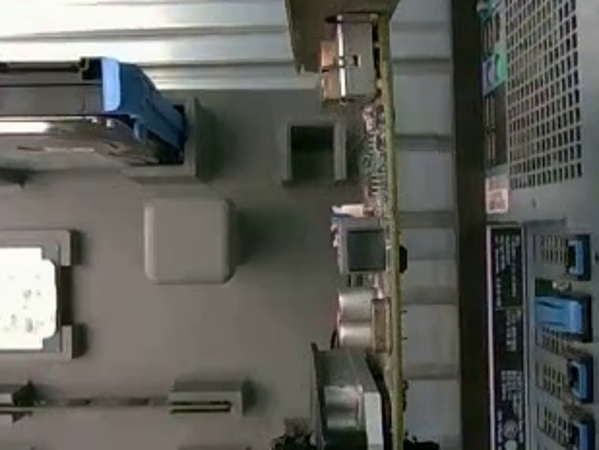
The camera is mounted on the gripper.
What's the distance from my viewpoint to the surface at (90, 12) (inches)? about 15.6 inches
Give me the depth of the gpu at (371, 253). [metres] about 0.151 metres
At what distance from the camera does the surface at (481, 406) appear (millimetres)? about 380 millimetres
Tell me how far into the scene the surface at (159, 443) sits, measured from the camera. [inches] about 15.1 inches
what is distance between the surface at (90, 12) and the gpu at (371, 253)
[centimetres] about 29.5 centimetres
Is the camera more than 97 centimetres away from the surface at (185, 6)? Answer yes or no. no
